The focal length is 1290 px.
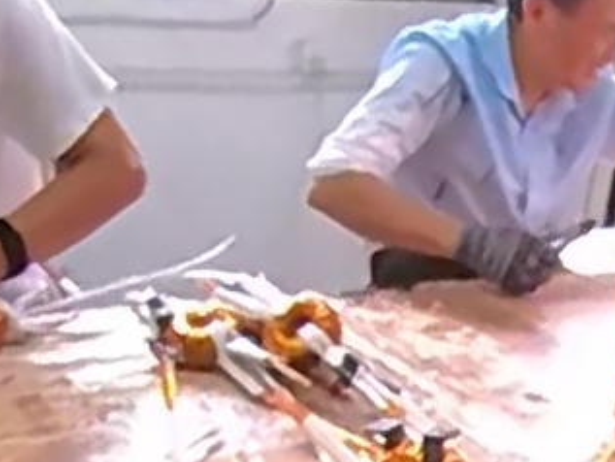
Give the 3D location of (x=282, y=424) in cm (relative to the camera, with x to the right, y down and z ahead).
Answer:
(-2.3, 17.8, 119.5)

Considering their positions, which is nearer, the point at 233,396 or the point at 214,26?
the point at 233,396

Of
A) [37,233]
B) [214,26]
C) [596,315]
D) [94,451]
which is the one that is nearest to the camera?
[94,451]

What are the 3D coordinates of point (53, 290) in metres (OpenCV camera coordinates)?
(-0.266, 0.062, 1.383)

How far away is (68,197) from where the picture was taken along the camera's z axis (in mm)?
1367

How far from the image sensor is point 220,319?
133.5 centimetres

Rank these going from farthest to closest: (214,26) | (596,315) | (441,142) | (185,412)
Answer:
(214,26), (441,142), (596,315), (185,412)

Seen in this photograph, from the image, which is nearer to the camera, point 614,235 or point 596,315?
point 596,315

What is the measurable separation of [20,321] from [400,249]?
24.85 inches

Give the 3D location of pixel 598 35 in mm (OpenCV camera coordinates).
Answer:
(390, -262, 1700)

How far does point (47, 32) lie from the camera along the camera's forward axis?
4.433 ft

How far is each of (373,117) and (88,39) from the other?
40.30 inches

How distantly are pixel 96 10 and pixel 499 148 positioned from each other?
1163 mm

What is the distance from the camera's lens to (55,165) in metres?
1.42

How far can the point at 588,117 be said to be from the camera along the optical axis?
187.1 cm

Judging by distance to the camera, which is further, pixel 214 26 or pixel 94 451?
pixel 214 26

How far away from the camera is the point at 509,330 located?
4.962ft

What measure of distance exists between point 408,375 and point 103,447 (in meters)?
0.32

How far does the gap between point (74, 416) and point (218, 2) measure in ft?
5.93

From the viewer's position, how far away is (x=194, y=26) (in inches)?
110.40

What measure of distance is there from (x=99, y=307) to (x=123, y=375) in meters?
0.19

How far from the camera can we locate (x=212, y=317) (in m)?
1.33

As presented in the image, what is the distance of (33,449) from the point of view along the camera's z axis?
1.11 metres
